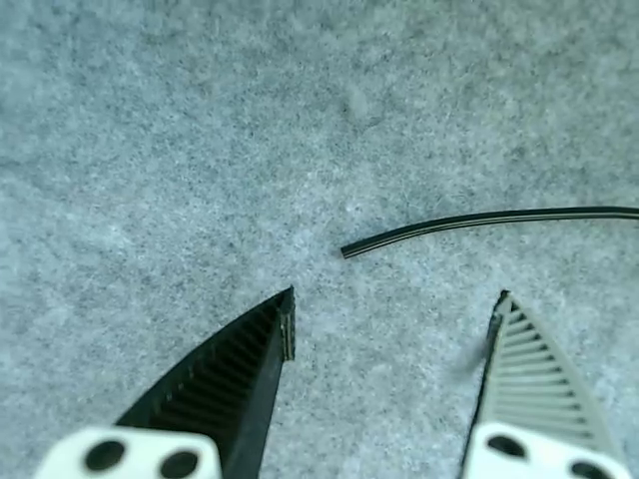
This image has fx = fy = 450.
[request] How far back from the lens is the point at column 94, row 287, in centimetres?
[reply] 14.2 centimetres
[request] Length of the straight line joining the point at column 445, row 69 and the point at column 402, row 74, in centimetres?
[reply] 1.3 centimetres
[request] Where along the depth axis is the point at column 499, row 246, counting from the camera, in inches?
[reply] 5.9 inches
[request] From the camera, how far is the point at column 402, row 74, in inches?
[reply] 5.3 inches
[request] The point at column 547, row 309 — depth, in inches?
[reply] 6.2 inches
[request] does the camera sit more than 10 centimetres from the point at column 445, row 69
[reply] yes
